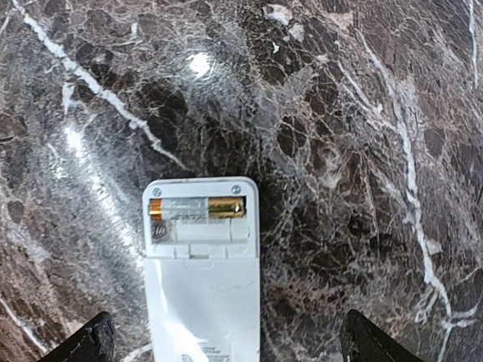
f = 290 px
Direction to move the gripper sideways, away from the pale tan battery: right.
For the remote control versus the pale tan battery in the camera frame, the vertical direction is down.
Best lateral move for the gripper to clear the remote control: right.
